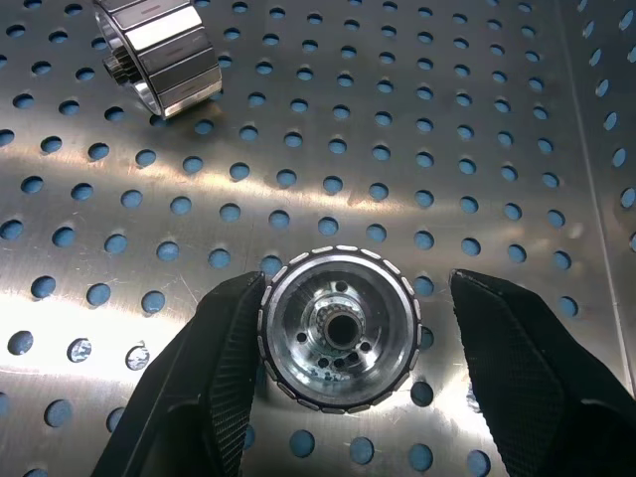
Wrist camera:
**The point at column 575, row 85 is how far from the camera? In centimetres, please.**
It's about 16.9 centimetres away.

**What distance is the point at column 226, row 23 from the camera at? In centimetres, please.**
I'd estimate 16.0 centimetres.

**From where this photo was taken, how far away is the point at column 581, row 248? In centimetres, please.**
About 13.8 centimetres from the camera.

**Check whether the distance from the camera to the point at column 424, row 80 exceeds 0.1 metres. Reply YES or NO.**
YES.

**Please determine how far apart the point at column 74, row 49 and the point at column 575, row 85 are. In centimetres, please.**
Around 20.6 centimetres.

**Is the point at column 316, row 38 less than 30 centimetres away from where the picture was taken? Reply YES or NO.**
YES.

